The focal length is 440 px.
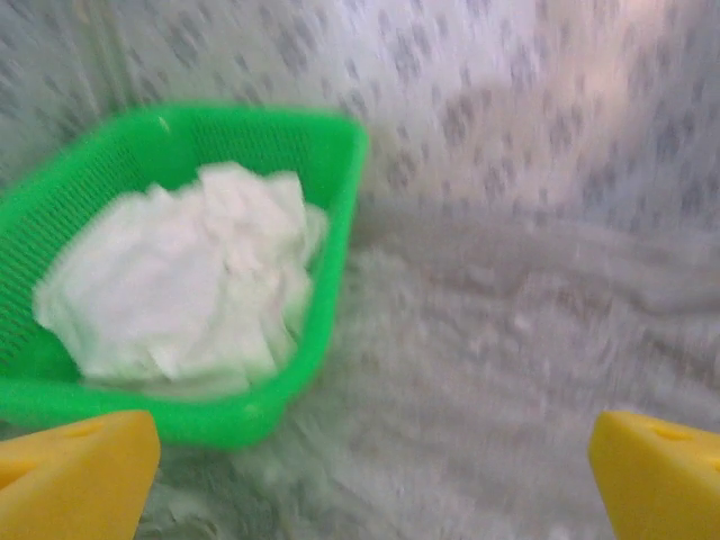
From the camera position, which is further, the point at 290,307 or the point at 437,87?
the point at 437,87

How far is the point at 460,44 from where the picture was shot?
0.429 meters

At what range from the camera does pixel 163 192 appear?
440mm

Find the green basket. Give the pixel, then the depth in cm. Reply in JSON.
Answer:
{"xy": [259, 124], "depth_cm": 47.4}

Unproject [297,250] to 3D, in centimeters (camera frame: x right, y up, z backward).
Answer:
(-6.4, 1.9, -41.7)

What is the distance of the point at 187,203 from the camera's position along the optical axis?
435 mm

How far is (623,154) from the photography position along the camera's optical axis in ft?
1.590

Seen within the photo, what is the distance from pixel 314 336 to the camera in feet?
0.791

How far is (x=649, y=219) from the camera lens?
0.517 meters

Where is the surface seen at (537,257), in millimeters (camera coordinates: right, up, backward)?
(178, 14, -457)

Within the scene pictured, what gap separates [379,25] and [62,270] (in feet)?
1.172

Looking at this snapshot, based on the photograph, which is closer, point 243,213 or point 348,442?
point 348,442

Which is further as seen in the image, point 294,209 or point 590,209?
point 590,209

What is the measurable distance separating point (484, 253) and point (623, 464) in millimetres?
386

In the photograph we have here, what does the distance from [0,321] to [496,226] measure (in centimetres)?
45.7

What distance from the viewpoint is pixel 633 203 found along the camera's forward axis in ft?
1.710

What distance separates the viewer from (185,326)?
0.285 meters

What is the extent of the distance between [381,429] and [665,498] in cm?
24.8
